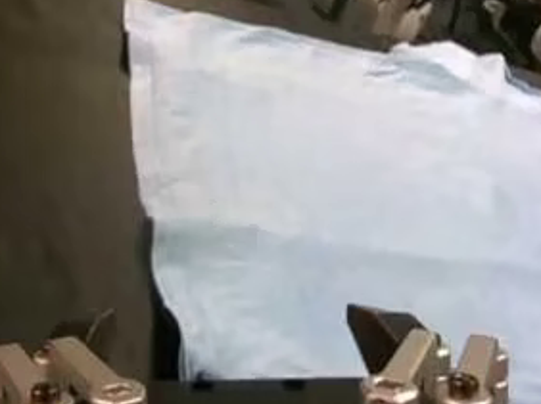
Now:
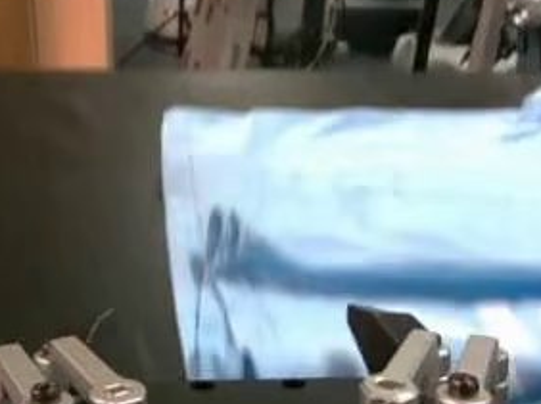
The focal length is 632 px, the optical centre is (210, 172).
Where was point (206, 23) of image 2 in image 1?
out of view
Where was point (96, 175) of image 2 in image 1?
[39, 59]
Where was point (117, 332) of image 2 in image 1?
[48, 189]
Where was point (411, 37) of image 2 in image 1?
out of view
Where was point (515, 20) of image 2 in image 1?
out of view
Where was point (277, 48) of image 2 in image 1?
out of view
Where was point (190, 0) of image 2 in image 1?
out of view
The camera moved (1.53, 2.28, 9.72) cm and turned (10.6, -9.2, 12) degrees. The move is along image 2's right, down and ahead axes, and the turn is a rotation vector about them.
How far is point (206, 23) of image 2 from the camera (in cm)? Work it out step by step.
Same point in image 1: out of view, so can't triangulate
Depth ~ 289.3 cm
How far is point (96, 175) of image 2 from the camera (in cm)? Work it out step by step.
Same point in image 1: (39, 59)
Lens distortion: small
With the camera's turn undone = (39, 59) rotated by (-10.6, 9.2, -12) degrees = (138, 204)
Shift in x = 138 - 96 = 42 px
Pixels from centre = 138 - 210 = -72 px
Depth = (focal length * move right - pixels from centre * move ahead) / shift = (632 * 1.53 - (-72) * 9.72) / 42 = (966.96 - (-699.84)) / 42 = 1666.8 / 42 = 39.7 cm
